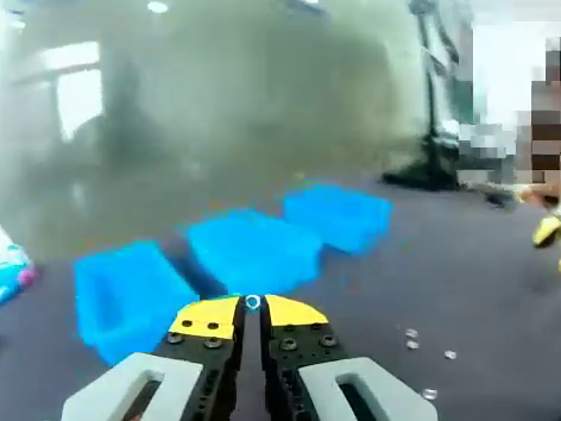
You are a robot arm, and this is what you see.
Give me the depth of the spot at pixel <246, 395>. Roughly 16.9 centimeters.
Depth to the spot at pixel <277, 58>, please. 54.2 centimeters.
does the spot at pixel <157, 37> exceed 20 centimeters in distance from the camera yep
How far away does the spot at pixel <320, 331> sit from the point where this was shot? Around 8.0 centimeters.
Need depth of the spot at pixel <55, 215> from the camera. It's 32.1 centimeters away.
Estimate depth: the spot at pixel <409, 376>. 16.6 centimeters.
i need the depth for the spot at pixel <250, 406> It's 15.8 centimeters away.
